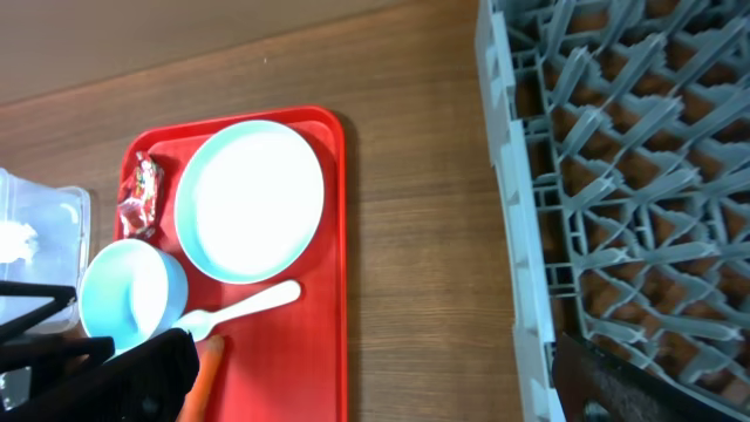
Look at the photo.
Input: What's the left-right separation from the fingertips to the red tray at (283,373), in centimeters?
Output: 9.3 centimeters to the left
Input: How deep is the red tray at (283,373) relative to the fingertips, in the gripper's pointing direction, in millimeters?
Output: approx. 215 millimeters
